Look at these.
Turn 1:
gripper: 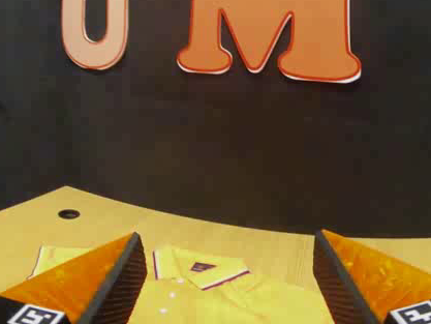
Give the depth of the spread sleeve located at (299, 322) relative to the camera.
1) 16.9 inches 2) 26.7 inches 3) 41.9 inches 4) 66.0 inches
1) 16.9 inches

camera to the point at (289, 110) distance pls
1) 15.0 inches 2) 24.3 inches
2) 24.3 inches

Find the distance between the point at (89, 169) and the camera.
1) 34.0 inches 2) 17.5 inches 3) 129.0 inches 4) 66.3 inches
1) 34.0 inches

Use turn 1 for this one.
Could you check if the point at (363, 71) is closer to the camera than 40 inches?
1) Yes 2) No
1) Yes

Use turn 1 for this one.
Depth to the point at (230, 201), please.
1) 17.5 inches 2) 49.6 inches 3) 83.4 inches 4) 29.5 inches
4) 29.5 inches

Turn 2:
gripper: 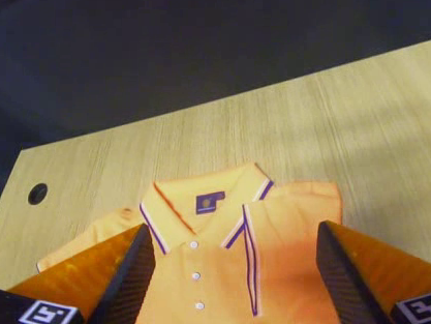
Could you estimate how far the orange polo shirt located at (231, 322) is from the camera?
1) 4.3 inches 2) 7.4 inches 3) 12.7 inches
3) 12.7 inches

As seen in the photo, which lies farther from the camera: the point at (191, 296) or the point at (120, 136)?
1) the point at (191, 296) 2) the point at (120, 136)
2) the point at (120, 136)

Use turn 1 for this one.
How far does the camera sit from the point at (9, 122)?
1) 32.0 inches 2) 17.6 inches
1) 32.0 inches

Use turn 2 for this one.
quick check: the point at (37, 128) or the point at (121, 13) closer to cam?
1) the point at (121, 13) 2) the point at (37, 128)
1) the point at (121, 13)

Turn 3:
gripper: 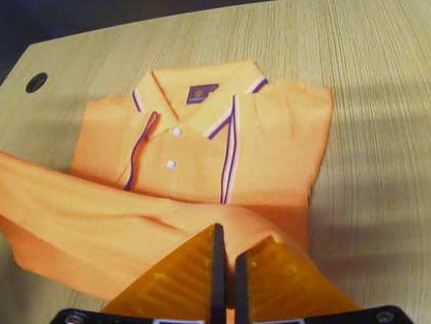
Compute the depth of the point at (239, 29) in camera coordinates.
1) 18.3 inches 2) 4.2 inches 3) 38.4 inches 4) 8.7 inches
1) 18.3 inches

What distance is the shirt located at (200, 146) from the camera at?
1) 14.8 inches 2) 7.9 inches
1) 14.8 inches

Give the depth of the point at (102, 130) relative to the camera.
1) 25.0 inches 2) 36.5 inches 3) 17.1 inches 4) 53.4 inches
3) 17.1 inches

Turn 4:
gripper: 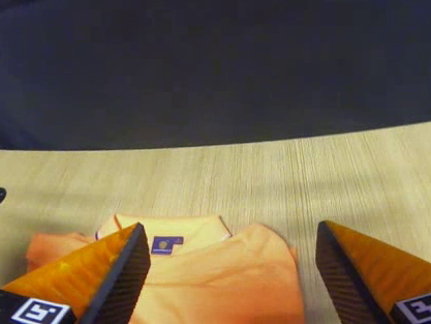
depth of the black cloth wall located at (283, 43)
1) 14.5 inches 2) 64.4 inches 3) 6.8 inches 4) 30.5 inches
1) 14.5 inches

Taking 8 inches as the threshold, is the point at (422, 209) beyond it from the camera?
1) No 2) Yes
2) Yes

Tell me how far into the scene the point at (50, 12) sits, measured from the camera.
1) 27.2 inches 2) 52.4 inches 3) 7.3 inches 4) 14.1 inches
4) 14.1 inches

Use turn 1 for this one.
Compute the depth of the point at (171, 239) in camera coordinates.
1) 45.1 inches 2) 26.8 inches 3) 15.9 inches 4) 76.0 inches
2) 26.8 inches

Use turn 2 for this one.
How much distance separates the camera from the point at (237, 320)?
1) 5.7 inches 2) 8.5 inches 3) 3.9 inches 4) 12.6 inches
4) 12.6 inches

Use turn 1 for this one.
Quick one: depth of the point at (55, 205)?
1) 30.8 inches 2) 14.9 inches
1) 30.8 inches

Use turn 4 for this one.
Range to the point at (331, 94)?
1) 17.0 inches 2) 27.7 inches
1) 17.0 inches

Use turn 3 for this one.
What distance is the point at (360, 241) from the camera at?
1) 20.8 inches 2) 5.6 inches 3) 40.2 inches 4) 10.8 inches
4) 10.8 inches

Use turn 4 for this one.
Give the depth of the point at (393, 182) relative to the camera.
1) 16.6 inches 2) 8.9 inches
1) 16.6 inches

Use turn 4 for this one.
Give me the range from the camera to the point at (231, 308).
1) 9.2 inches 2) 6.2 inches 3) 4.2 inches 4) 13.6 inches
4) 13.6 inches

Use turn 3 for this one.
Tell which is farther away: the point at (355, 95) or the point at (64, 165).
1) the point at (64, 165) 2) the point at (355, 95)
1) the point at (64, 165)

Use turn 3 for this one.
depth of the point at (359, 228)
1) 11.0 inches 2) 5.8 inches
1) 11.0 inches

